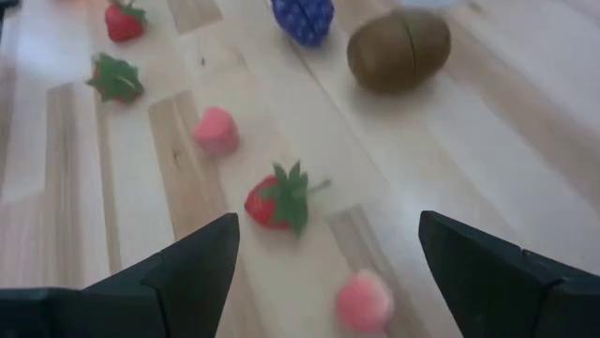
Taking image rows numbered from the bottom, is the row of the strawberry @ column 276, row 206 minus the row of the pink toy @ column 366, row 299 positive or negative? positive
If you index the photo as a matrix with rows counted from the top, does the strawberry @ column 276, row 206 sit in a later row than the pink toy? no
